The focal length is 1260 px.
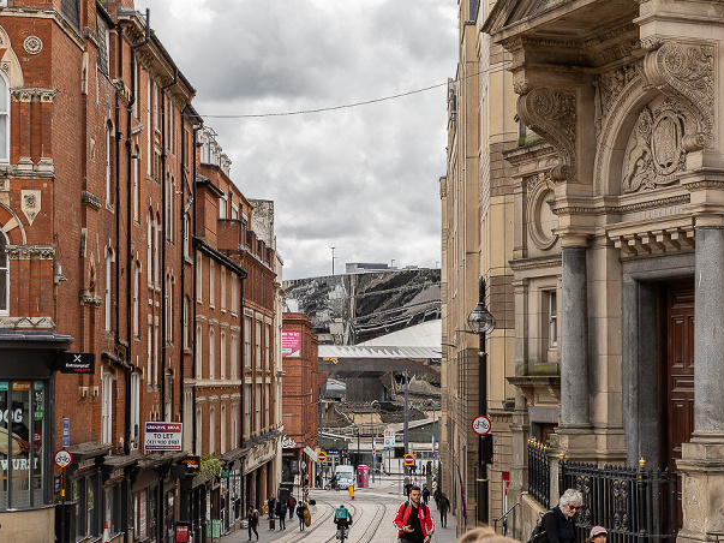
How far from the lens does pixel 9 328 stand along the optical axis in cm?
2774

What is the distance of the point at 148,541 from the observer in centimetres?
3996

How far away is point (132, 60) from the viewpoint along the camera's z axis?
1517 inches

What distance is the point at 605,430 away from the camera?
15.9m

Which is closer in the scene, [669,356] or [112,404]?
[669,356]

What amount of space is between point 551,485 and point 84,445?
17381 millimetres

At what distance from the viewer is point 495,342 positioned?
31727mm

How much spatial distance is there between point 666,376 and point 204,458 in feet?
119

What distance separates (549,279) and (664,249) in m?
8.32

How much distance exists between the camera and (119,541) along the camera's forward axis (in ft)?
117

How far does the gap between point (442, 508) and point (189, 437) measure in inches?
568

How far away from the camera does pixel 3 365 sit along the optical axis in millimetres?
27588

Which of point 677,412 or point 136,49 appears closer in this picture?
point 677,412

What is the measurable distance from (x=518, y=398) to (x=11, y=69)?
13311mm

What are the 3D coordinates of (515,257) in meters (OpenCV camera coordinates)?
(2.94, -0.26, 24.17)

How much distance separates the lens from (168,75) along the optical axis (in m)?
43.9

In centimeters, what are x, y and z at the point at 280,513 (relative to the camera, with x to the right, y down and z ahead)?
(-392, 1161, 6072)

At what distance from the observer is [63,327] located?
1162 inches

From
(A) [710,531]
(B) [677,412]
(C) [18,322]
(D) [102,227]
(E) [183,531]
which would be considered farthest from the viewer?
(E) [183,531]

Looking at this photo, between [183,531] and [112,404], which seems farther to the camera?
[183,531]

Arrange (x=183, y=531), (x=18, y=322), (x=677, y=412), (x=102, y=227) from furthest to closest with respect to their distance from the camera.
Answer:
1. (x=183, y=531)
2. (x=102, y=227)
3. (x=18, y=322)
4. (x=677, y=412)

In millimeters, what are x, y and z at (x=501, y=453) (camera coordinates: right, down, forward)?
(3410, 4454, 30945)

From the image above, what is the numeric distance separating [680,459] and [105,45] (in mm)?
25368
